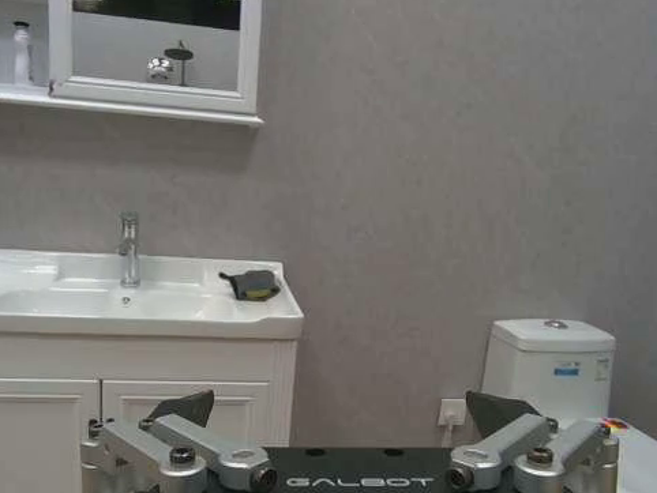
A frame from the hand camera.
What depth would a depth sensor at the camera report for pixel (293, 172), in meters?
approx. 1.50 m
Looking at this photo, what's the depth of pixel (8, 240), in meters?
approx. 1.37 m
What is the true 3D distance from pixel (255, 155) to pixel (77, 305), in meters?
approx. 0.60 m
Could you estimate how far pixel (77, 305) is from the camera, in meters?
approx. 1.29 m
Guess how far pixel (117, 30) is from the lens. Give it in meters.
approx. 1.28 m
